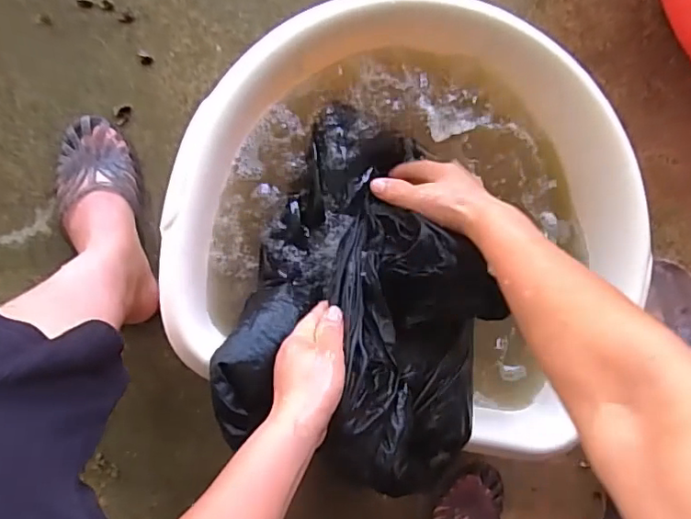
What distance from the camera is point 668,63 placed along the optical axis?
74.2cm

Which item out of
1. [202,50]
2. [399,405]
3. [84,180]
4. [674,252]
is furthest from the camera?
[674,252]

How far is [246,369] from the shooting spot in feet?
1.45

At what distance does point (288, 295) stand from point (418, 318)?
0.387 feet

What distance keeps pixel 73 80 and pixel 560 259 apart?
55.1 cm

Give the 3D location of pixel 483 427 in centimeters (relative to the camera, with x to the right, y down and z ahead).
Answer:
(13.8, 17.0, 52.8)

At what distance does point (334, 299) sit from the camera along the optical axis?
47.6 centimetres

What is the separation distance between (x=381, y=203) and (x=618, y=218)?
0.24m

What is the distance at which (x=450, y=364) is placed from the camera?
499mm

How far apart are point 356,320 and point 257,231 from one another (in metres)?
0.14

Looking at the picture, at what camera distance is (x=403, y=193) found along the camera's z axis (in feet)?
1.64

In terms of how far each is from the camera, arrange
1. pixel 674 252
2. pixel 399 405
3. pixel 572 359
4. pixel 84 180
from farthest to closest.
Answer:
pixel 674 252, pixel 84 180, pixel 399 405, pixel 572 359

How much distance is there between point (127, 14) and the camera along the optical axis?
0.65 m

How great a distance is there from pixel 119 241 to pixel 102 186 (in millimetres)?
66

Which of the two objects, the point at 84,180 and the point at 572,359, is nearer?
the point at 572,359

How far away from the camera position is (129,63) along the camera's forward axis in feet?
2.10

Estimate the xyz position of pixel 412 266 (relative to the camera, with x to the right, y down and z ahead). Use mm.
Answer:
(58, 9, 472)

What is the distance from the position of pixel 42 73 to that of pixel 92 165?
0.448 feet

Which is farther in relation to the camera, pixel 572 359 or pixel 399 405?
pixel 399 405

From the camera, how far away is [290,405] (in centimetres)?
38.4

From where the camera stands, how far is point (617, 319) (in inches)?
12.18

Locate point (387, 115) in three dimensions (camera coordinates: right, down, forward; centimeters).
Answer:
(4.1, -13.7, 54.7)
